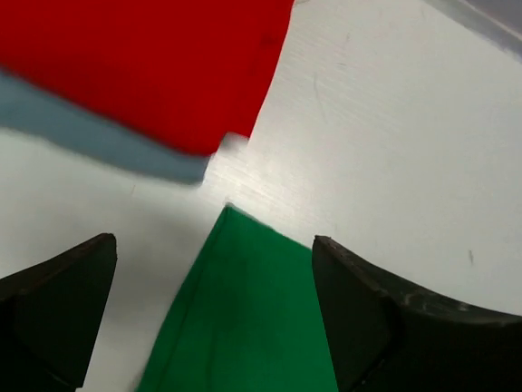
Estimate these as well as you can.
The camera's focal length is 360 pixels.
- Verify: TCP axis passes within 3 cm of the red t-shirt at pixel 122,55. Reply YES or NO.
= NO.
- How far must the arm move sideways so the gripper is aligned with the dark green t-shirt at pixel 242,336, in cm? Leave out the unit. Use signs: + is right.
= +1.9
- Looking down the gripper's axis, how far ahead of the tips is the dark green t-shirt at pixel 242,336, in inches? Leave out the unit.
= 0.6
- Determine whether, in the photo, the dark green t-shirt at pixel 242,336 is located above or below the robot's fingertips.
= Below.
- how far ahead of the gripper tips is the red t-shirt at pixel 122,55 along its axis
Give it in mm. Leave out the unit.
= 112
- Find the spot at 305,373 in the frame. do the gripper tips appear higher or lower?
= Higher.
